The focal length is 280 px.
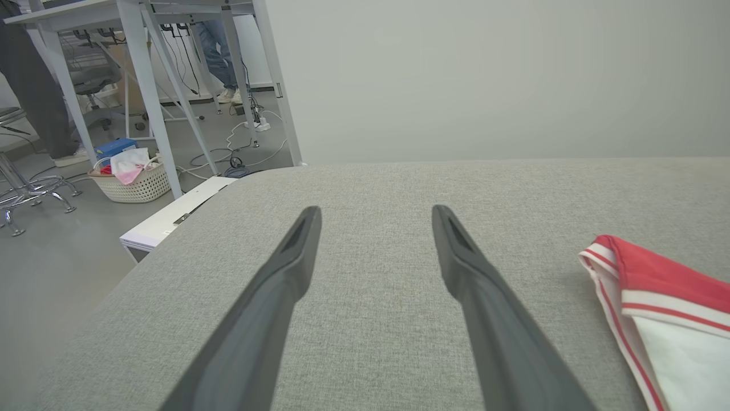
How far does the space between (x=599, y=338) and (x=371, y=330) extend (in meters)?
0.16

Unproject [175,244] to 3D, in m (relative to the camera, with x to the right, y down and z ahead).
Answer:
(-0.241, 0.061, 0.349)

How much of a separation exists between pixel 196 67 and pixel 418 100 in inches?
95.38

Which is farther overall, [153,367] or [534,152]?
[534,152]

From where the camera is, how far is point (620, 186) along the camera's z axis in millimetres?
332

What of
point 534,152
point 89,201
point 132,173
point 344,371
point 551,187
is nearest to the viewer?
point 344,371

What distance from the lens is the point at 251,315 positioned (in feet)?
0.21

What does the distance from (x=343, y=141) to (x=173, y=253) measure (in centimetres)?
48.2

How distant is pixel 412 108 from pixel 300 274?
0.63m

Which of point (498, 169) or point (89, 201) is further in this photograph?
point (89, 201)

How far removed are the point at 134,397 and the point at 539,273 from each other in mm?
333

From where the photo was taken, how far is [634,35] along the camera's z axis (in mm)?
500

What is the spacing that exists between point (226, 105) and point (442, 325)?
274.9 cm

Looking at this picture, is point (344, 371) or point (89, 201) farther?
point (89, 201)

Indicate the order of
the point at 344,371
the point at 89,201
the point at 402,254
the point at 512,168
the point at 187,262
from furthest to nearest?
1. the point at 89,201
2. the point at 512,168
3. the point at 187,262
4. the point at 402,254
5. the point at 344,371

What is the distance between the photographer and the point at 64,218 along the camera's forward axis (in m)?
1.23

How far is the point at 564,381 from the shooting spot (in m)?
0.05

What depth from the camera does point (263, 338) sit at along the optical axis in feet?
0.20

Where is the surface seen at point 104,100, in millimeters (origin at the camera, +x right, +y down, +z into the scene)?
(-2245, -830, 2299)

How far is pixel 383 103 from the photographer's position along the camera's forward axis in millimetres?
654

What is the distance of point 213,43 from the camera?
2158 mm

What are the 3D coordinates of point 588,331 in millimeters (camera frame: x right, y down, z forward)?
(161, 98, 192)

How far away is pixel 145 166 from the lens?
45.37 inches
